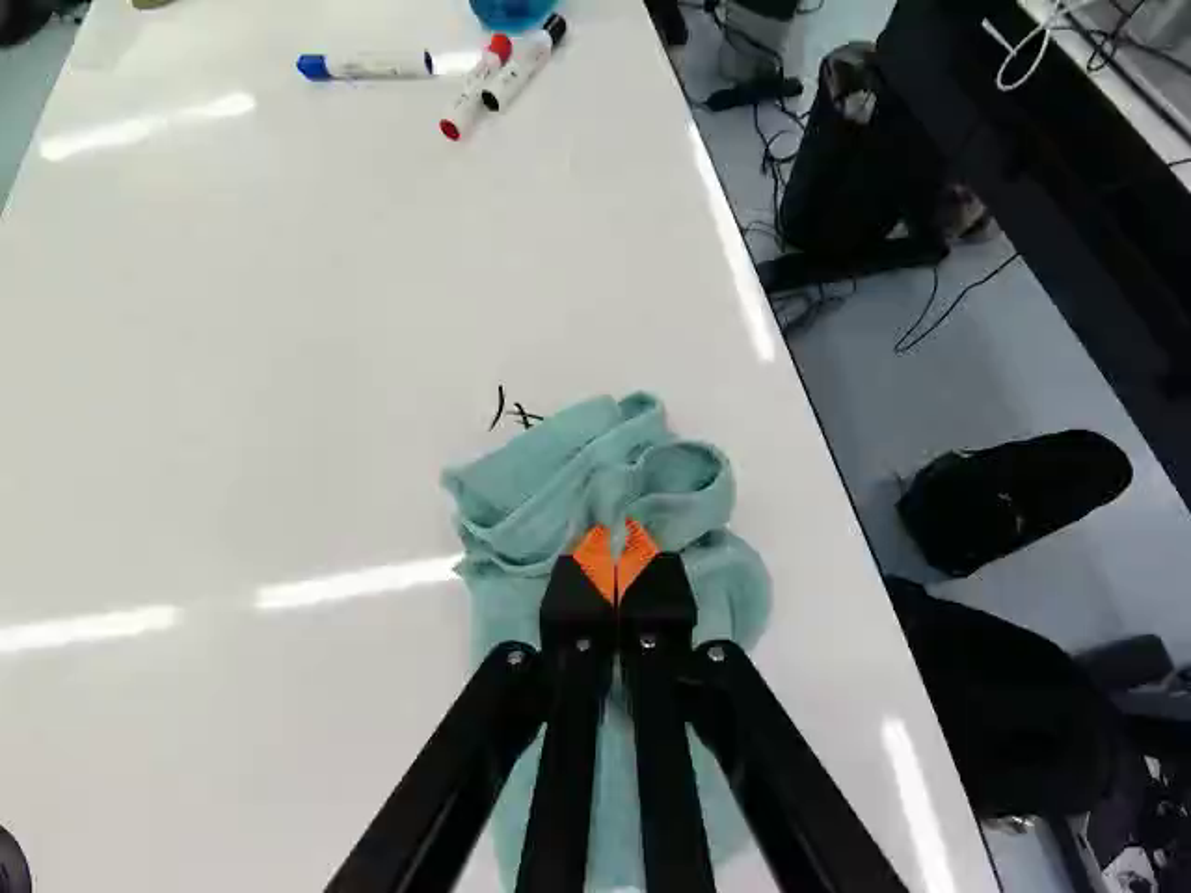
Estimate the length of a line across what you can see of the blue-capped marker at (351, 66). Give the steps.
True span ~ 12.0 cm
Endpoints: (298, 68), (432, 64)
Apparent span = sqrt((432 - 298)**2 + (68 - 64)**2) = 134 px
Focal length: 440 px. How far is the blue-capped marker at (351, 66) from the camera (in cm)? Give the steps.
Depth = focal length * true span / apparent span = 440 * 12.0 / 134 = 39.4 cm
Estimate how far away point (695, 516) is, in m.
0.183
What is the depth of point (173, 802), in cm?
20.1
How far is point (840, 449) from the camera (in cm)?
109.7
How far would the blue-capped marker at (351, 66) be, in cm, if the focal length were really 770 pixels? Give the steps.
Depth = focal length * true span / apparent span = 770 * 12.0 / 134 = 69.0 cm
